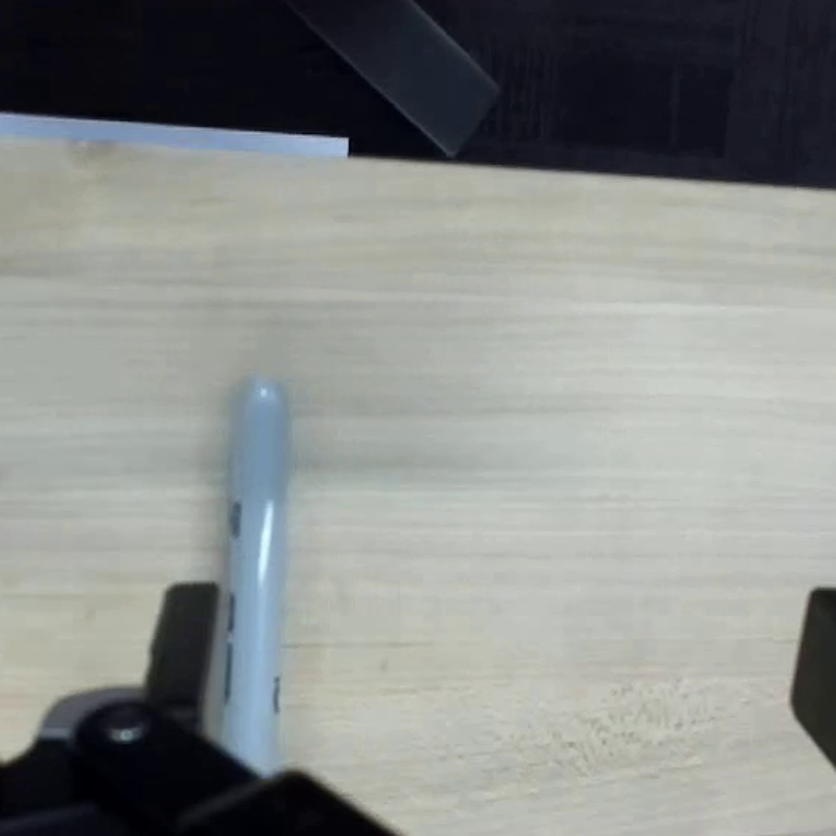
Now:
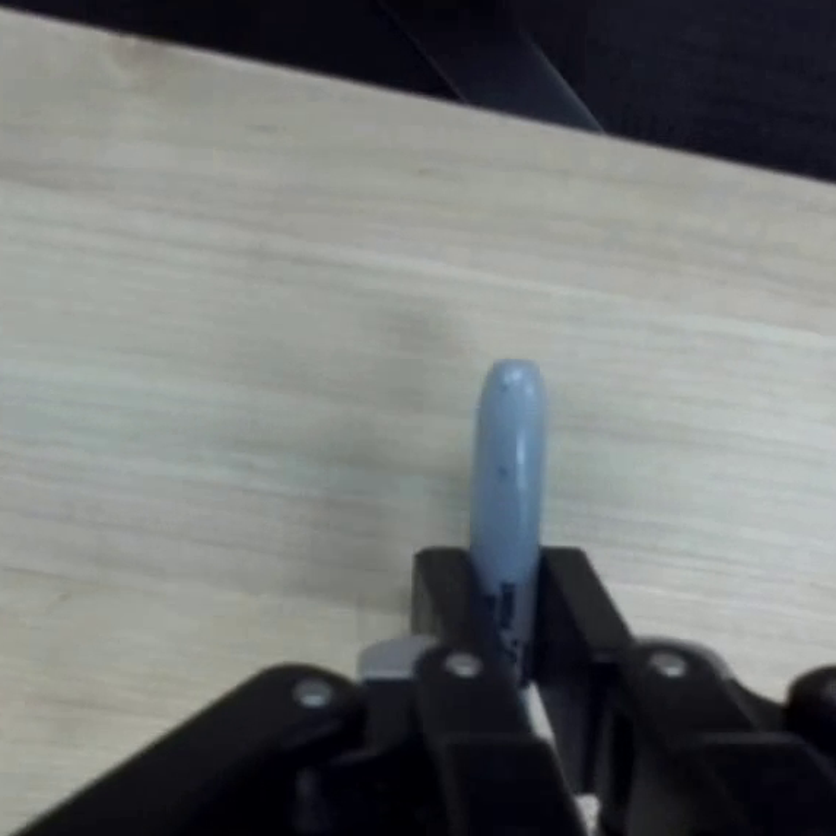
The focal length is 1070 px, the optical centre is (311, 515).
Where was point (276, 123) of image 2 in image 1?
[214, 193]
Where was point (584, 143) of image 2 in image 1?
[471, 175]
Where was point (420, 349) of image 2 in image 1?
[360, 364]
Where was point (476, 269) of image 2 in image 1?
[397, 291]
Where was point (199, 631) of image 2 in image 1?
hidden
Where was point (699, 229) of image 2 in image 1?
[575, 232]
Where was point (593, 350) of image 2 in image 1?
[501, 344]
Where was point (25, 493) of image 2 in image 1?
[46, 532]
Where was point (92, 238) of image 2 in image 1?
[73, 311]
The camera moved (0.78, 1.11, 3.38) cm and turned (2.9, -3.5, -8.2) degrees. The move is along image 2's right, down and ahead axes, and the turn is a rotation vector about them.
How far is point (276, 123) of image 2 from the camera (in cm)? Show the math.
Match in image 1: (214, 193)
Lens distortion: small
With the camera's turn undone = (214, 193) rotated by (-2.9, 3.5, 8.2) degrees = (323, 246)
Disparity in y = 246 - 123 = 123 px
Pixels from centre = 246 - 515 = -269 px
Depth = (focal length * move down - pixels from centre * move ahead) / disparity = (1070 * 1.11 - (-269) * 3.38) / 123 = (1187.7 - (-909.22)) / 123 = 2096.92 / 123 = 17.0 cm
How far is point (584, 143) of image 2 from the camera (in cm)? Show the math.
Match in image 1: (471, 175)
Lens distortion: small
With the camera's turn undone = (471, 175) rotated by (-2.9, 3.5, 8.2) degrees = (579, 261)
Disparity in y = 261 - 143 = 118 px
Pixels from centre = 261 - 515 = -254 px
Depth = (focal length * move down - pixels from centre * move ahead) / disparity = (1070 * 1.11 - (-254) * 3.38) / 118 = (1187.7 - (-858.52)) / 118 = 2046.22 / 118 = 17.3 cm
